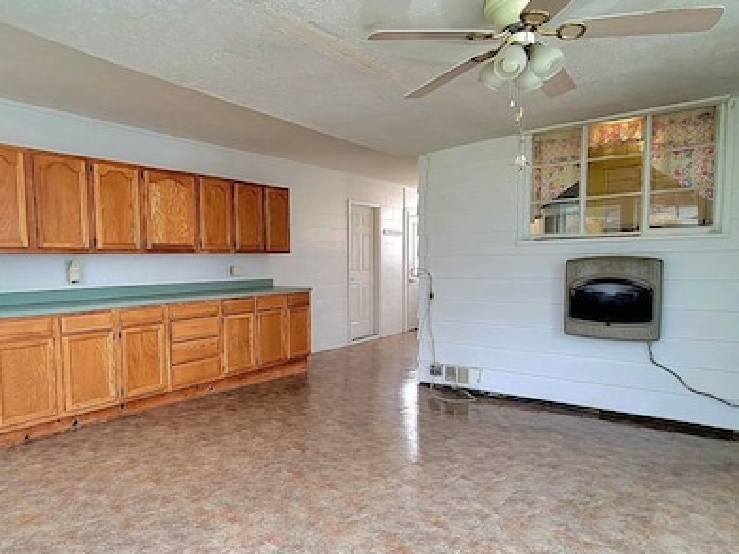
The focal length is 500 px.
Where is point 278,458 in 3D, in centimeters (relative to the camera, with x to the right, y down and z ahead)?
(-61, 119, 316)

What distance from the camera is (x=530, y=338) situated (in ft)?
15.8

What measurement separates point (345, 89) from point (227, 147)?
2617mm

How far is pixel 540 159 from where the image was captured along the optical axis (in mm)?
4728

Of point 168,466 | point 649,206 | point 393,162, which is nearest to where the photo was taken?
point 168,466

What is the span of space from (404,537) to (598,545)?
0.87 m

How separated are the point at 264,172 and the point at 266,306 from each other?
179 centimetres

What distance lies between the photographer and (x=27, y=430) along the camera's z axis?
3.23 meters

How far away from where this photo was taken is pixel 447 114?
3984mm

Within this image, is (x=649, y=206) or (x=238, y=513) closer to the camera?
(x=238, y=513)

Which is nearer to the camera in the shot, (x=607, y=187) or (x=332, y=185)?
(x=607, y=187)

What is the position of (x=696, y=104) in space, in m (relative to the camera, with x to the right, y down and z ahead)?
(2.29, -1.23, 4.03)

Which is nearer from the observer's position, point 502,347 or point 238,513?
point 238,513

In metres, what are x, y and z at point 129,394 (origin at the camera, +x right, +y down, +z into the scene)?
(-2.02, 0.99, 3.86)

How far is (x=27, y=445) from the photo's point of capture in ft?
10.3

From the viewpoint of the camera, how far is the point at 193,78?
2938 mm

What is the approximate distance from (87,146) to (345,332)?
4.42m

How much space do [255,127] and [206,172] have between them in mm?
943

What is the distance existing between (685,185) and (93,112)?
474 centimetres

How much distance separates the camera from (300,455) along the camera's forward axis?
10.6ft

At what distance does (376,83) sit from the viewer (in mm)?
3222

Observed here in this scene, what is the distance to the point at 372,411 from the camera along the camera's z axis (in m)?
4.27

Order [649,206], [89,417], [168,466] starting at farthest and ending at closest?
[649,206], [89,417], [168,466]
